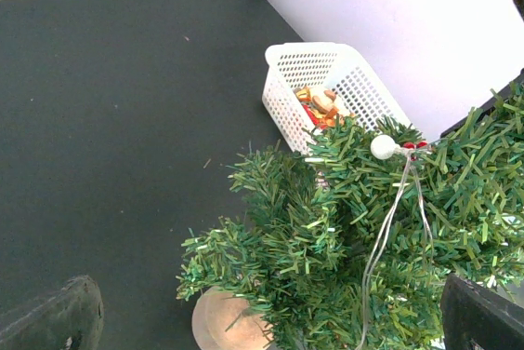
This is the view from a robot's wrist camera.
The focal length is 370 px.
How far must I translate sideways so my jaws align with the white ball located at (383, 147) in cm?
Right: 6.7 centimeters.
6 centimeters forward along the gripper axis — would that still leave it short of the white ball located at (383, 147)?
Yep.
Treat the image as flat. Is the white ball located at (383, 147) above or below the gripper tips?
Above.
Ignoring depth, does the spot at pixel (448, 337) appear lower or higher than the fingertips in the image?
Lower.
